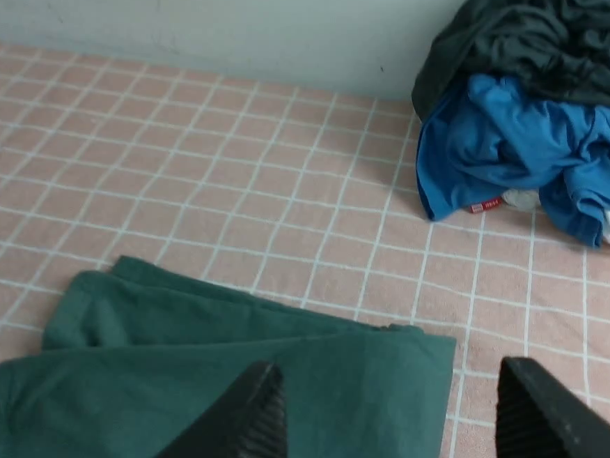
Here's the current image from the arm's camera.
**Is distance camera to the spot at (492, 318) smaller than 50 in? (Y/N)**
Y.

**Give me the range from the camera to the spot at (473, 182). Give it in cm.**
59.5 cm.

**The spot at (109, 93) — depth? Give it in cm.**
79.8 cm.

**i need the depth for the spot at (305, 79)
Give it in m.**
0.777 m.

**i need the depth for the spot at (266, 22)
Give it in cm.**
73.5 cm.

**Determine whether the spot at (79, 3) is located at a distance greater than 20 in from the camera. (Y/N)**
Y.

